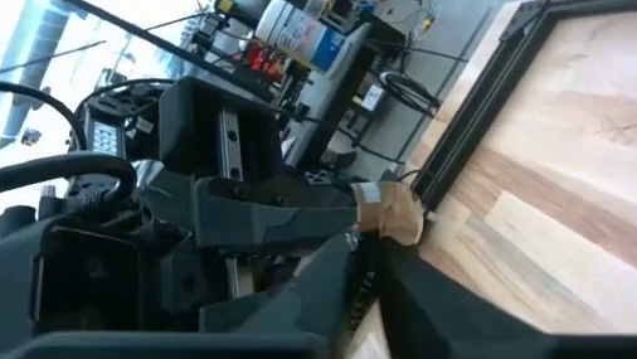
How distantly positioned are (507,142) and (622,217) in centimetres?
19.7

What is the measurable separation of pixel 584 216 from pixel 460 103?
13.02 inches

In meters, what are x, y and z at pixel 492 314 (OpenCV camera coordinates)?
(0.028, 0.021, 0.064)

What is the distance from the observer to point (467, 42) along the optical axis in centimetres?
284.8

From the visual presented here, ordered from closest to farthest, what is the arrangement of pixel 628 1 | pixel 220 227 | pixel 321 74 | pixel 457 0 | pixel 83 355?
pixel 83 355
pixel 220 227
pixel 628 1
pixel 321 74
pixel 457 0

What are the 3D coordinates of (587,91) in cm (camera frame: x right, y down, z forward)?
(28.6, -9.4, 42.6)

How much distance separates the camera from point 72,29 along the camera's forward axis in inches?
136.04

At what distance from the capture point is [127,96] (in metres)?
0.450

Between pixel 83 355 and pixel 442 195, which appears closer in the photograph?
pixel 83 355

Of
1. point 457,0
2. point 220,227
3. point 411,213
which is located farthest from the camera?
point 457,0

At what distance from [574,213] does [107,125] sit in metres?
0.449

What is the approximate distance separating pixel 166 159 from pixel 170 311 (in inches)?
2.56

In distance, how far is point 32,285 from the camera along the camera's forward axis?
12.8cm

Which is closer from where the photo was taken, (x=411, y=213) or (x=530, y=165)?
(x=411, y=213)

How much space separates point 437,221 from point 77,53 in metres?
3.882

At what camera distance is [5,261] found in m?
0.135

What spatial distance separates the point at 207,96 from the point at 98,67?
4.010 m

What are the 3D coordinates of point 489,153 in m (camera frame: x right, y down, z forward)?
(0.225, -0.035, 0.533)

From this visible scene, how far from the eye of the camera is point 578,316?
321 mm

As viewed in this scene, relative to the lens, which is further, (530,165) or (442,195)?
(442,195)

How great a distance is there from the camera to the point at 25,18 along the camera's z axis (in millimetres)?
3231

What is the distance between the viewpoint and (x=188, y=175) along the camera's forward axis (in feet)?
0.620

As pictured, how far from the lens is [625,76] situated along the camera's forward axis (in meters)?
0.390
